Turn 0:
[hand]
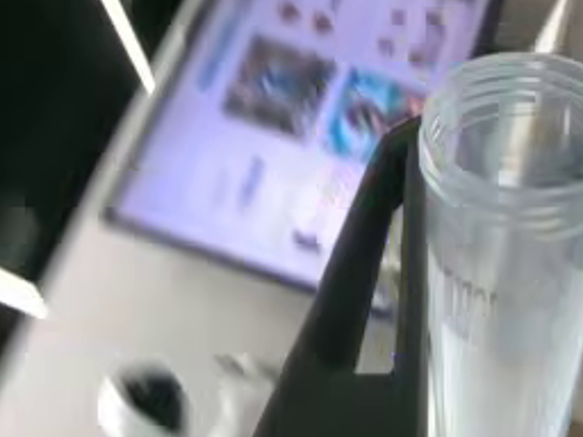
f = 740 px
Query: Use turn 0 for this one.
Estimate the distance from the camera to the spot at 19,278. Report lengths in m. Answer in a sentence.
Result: Relative to the camera, the spot at 19,278 sits at a depth of 4.51 m.
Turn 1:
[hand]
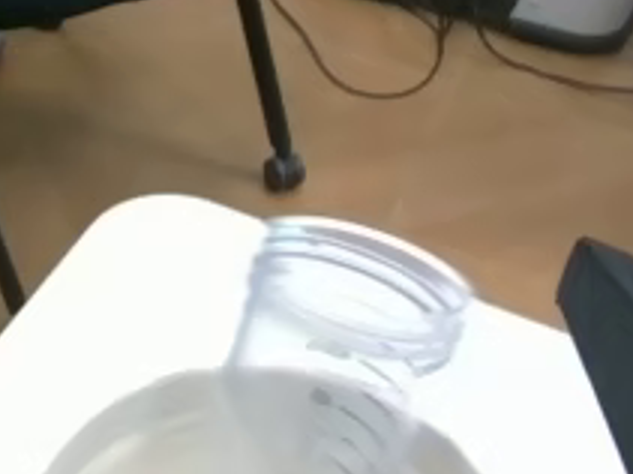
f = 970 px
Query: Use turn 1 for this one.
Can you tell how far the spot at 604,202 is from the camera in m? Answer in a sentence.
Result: Relative to the camera, the spot at 604,202 sits at a depth of 1.53 m.
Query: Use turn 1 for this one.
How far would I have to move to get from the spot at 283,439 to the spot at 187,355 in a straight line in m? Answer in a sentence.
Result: The spot at 187,355 lies at a distance from the spot at 283,439 of about 0.12 m.
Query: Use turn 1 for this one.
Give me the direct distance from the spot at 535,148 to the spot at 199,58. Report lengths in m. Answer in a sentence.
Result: A straight line from the spot at 535,148 to the spot at 199,58 would be 0.55 m long.
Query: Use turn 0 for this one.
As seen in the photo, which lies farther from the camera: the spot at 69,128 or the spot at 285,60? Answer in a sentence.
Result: Of the pair the spot at 69,128 and the spot at 285,60, the one farther out is the spot at 69,128.
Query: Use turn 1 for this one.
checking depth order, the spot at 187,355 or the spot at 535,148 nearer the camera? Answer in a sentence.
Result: The spot at 187,355 and the spot at 535,148 differ in depth, and the closer of them is the spot at 187,355.
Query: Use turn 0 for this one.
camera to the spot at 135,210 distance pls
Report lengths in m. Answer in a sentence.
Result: The distance from the camera to the spot at 135,210 is 2.93 m.
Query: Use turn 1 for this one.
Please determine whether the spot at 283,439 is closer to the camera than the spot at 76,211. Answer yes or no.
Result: Yes
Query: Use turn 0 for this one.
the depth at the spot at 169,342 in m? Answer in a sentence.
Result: From where the picture was taken, the spot at 169,342 is about 3.16 m away.
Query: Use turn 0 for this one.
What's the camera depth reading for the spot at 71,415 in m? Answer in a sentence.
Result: The z-distance from the camera to the spot at 71,415 is 3.12 m.
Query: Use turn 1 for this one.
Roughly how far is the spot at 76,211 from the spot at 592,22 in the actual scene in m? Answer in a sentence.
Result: As the crow flies, the spot at 76,211 to the spot at 592,22 is 0.95 m.
